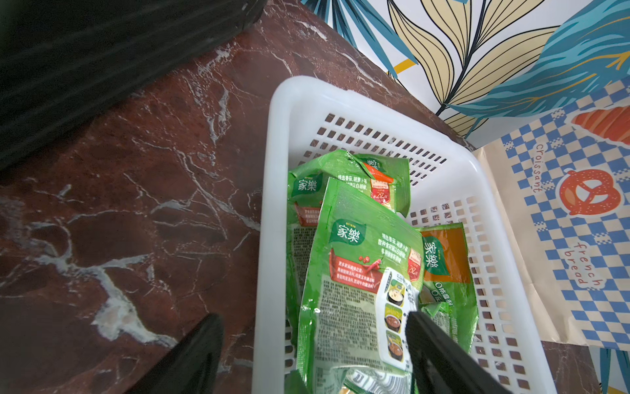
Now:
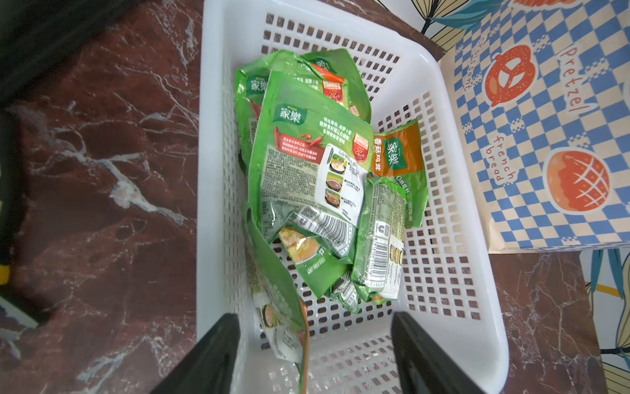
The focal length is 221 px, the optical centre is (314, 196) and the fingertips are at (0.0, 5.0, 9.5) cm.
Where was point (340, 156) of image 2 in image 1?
[398, 281]
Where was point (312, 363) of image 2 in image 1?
out of view
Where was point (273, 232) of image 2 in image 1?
out of view
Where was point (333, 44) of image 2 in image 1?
[387, 144]
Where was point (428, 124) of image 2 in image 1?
[474, 231]
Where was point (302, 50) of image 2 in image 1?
[353, 146]
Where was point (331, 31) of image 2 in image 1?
[388, 133]
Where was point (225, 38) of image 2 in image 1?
[289, 140]
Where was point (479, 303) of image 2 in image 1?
out of view
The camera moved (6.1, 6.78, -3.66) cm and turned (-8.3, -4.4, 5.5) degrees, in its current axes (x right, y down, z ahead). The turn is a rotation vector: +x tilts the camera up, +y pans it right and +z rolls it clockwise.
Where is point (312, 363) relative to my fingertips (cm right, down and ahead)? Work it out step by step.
Match in image 1: out of view, so can't triangulate
Depth ~ 22.2 cm
Right of the camera ~ -0.2 cm
Down from the camera ~ 15.7 cm
Offset = (right, down, depth) - fingertips = (-0.2, 15.7, 22.2) - (0.0, 5.0, 9.5) = (-0.2, 10.7, 12.7) cm
Between the fingers? no
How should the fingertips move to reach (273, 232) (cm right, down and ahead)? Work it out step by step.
Match in image 1: out of view, so can't triangulate
Depth ~ 18.0 cm
Right of the camera = (x - centre x) * depth / focal length = (273 - 314) * 18.0 / 221 = -3.3 cm
Down from the camera = (y - centre y) * depth / focal length = (232 - 196) * 18.0 / 221 = 2.9 cm
Offset = (right, down, depth) - fingertips = (-3.3, 2.9, 18.0) - (0.0, 5.0, 9.5) = (-3.3, -2.1, 8.5) cm
Between the fingers? no
